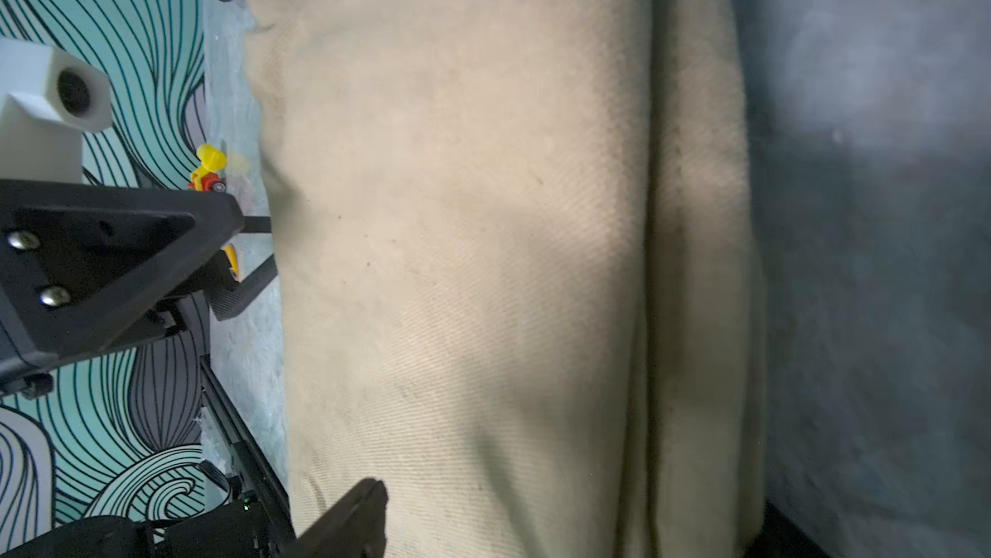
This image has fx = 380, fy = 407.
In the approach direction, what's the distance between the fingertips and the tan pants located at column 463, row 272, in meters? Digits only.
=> 0.028
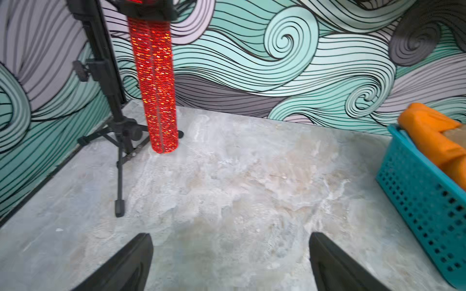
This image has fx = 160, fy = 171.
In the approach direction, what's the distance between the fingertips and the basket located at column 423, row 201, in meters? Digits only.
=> 0.126
